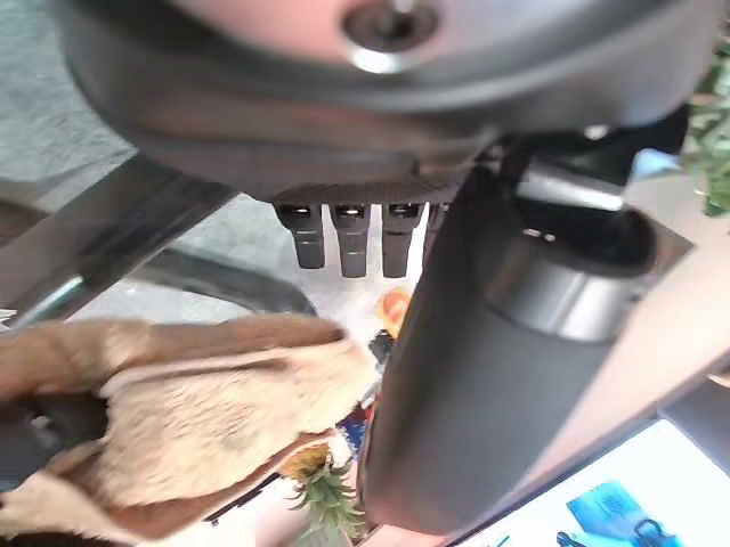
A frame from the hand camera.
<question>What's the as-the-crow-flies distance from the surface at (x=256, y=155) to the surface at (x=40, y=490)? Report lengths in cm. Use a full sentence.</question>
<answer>The surface at (x=40, y=490) lies at a distance from the surface at (x=256, y=155) of about 14.2 cm.</answer>
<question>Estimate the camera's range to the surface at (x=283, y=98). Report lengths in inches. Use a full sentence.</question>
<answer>The distance between the lens and the surface at (x=283, y=98) is 2.0 in.</answer>
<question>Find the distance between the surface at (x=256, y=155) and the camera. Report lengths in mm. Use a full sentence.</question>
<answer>The surface at (x=256, y=155) appears at a camera distance of 62 mm.</answer>
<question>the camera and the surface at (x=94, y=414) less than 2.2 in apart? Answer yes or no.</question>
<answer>no</answer>
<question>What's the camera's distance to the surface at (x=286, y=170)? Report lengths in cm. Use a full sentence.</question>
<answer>The surface at (x=286, y=170) sits 6.6 cm from the camera.</answer>
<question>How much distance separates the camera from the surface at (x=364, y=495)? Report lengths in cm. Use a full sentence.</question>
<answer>Relative to the camera, the surface at (x=364, y=495) sits at a depth of 9.8 cm.</answer>
